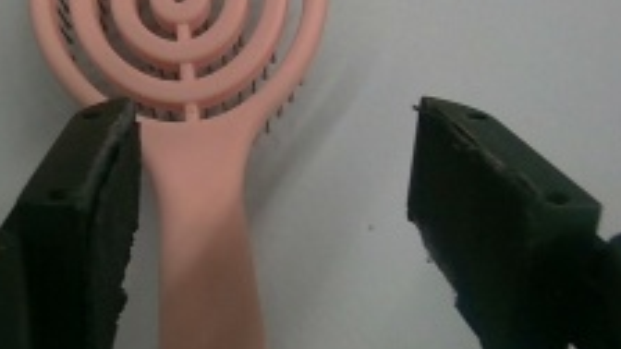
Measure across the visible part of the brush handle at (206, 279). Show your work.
Physical size: about 2.0 cm
Edges: (162, 283), (253, 276)
Size in pixels = sqrt((253 - 162)^2 + (283 - 276)^2) = 91 px
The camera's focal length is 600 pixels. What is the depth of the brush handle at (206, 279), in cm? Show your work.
Depth = focal length * physical size / size in pixels = 600 * 2.0 / 91 = 13.2 cm
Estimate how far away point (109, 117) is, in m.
0.095
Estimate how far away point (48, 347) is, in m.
0.072
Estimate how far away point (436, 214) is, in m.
0.093
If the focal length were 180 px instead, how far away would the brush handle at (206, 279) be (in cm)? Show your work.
Depth = focal length * physical size / size in pixels = 180 * 2.0 / 91 = 4.0 cm
